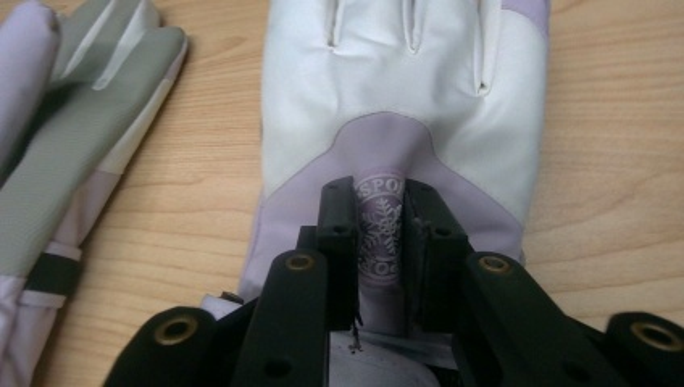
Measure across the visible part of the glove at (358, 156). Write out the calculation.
Real size ≈ 8.5 cm
Endpoints: (263, 146), (534, 175)
Size in the image = √((534 − 263)² + (175 − 146)²) = 273 px
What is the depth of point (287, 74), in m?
0.111
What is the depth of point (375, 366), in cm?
8.3
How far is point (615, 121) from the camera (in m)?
0.141
